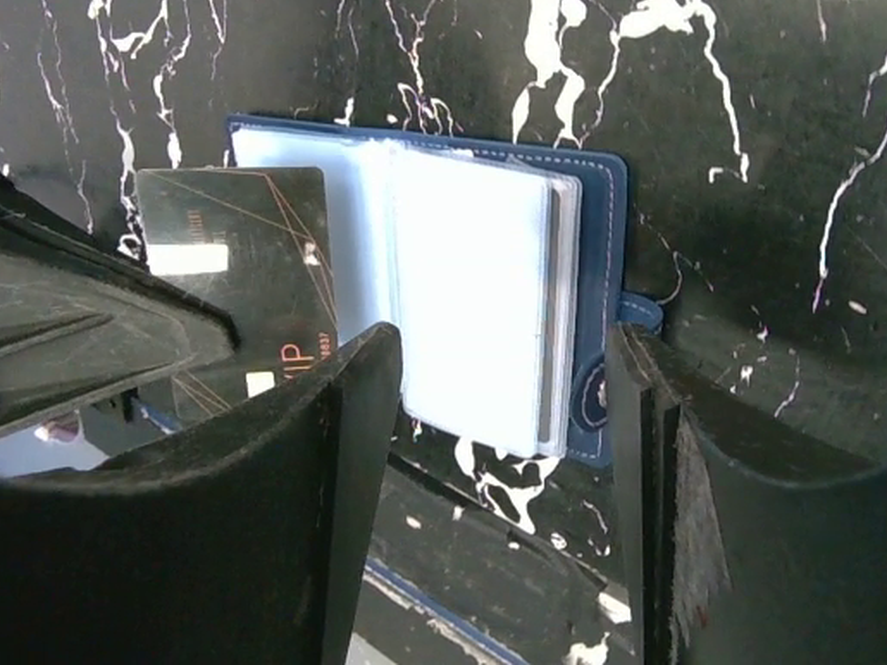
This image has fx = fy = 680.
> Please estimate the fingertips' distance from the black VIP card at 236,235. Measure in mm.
The black VIP card at 236,235 is 103 millimeters away.
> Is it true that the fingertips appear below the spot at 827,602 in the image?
No.
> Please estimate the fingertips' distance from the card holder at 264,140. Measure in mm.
The card holder at 264,140 is 142 millimeters away.
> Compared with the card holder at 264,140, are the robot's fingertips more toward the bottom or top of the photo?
The robot's fingertips are nearer the bottom of the photo than the card holder at 264,140.
